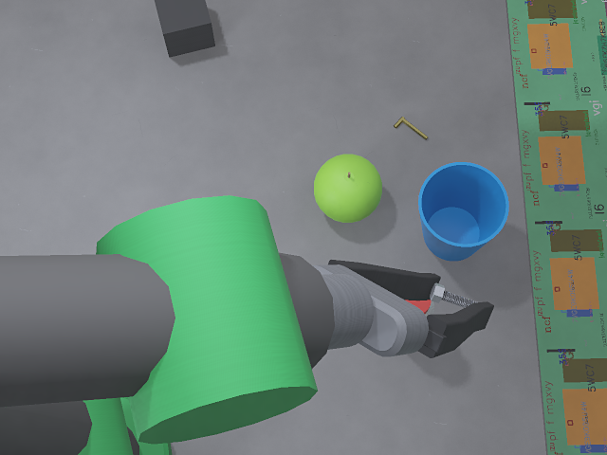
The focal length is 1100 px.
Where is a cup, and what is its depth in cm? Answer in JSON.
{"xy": [461, 209], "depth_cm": 113.8}
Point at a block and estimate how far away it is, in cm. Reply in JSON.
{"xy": [185, 26], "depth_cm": 115.5}
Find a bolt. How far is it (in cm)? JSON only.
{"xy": [449, 297], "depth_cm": 82.2}
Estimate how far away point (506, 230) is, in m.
1.135
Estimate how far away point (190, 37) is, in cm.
117.3
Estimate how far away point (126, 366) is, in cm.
53.2
